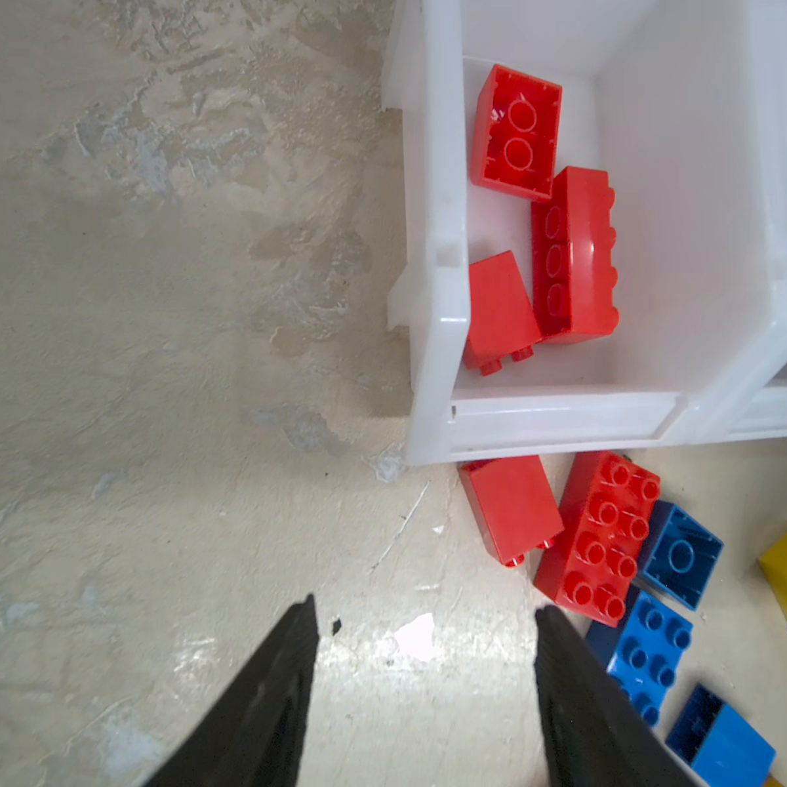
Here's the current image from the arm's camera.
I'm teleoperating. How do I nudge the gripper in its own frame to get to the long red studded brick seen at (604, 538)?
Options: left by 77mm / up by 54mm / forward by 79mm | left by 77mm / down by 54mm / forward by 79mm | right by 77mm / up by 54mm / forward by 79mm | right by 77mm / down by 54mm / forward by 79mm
right by 77mm / down by 54mm / forward by 79mm
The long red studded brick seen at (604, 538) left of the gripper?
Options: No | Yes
No
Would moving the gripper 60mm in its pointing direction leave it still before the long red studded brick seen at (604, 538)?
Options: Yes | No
Yes
